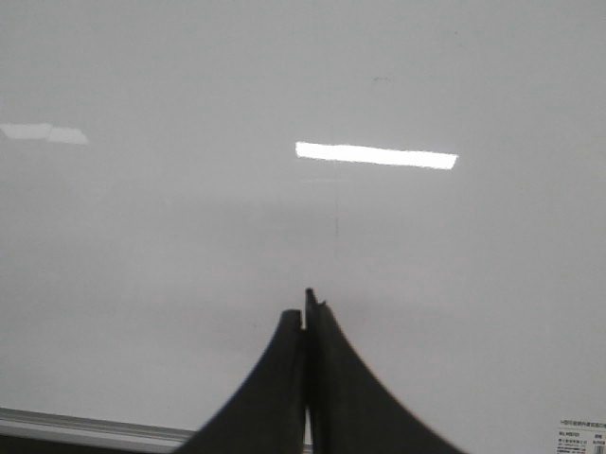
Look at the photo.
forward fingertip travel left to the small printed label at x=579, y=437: 13 cm.
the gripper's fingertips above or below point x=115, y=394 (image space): Above.
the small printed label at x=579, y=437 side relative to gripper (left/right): Right.
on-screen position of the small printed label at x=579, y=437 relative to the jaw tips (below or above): Below.
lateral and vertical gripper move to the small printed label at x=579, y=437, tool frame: Right: 17 cm and down: 16 cm.
